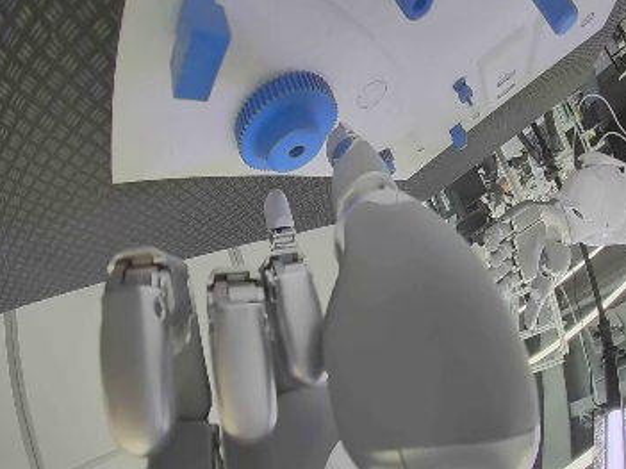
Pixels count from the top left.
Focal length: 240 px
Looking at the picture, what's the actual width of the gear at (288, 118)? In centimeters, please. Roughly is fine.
around 6 centimeters

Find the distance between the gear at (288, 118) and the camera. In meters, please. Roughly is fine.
around 0.11 meters

